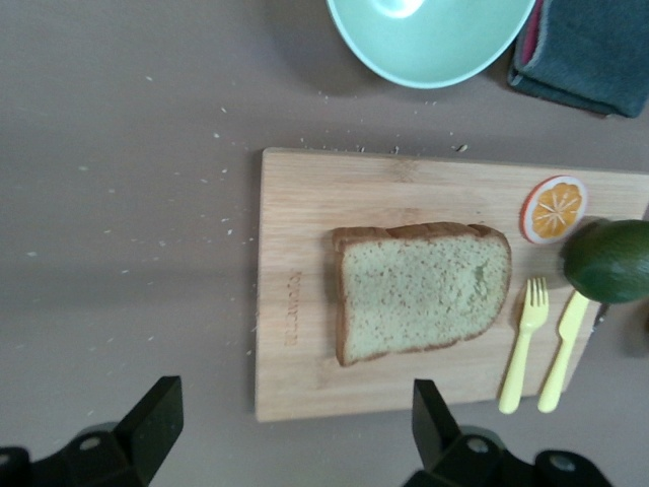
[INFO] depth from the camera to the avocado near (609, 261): 28.9 cm
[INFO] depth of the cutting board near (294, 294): 30.0 cm
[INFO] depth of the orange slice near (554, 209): 31.1 cm
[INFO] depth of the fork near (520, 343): 36.5 cm
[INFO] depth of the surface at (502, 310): 35.2 cm
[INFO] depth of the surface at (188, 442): 35.8 cm
